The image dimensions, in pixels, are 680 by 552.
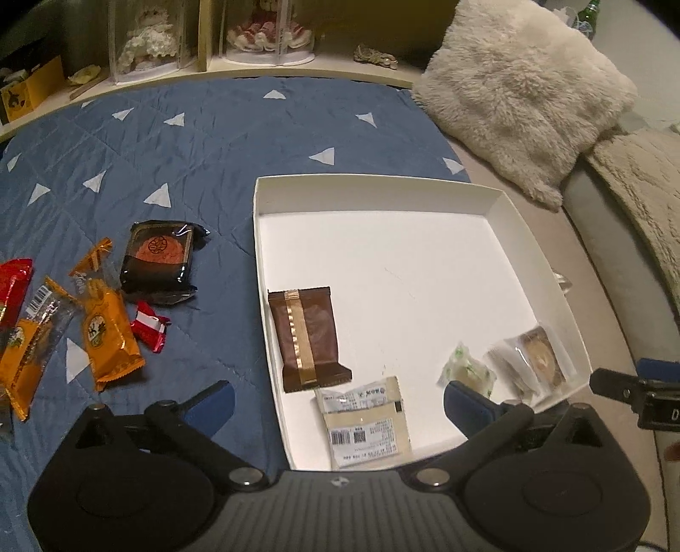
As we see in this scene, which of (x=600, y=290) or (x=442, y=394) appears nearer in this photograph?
(x=442, y=394)

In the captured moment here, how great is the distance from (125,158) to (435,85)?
20.53 inches

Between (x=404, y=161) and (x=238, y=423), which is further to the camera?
(x=404, y=161)

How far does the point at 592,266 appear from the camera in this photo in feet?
1.55

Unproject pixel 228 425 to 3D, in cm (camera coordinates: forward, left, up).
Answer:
(22.7, 8.6, -9.0)

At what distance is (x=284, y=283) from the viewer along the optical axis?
29.6cm

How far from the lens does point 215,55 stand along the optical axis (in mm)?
457

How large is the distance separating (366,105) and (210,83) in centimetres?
27.3

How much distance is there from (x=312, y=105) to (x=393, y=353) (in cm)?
40.1

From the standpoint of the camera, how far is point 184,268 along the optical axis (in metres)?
0.25

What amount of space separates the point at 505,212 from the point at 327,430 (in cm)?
35.2

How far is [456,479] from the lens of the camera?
59 mm

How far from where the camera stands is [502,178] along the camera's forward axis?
0.50 meters

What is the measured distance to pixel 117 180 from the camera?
29.3 cm

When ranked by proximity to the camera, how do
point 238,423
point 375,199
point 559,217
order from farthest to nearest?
point 559,217 > point 375,199 > point 238,423

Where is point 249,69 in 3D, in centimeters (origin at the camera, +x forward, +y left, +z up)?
(44.0, 16.4, 44.0)

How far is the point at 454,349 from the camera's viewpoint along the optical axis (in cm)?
29.6

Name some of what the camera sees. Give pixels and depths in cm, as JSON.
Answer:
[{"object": "green-and-white candy", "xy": [468, 372], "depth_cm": 26.7}, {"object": "small red candy", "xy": [149, 325], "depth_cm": 23.6}, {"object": "blue quilt", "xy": [170, 140], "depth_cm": 33.7}, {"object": "white box", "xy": [502, 200], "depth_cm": 37.2}, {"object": "fluffy cream pillow", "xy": [523, 94], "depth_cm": 36.4}, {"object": "black-wrapped mooncake", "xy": [157, 263], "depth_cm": 24.7}]
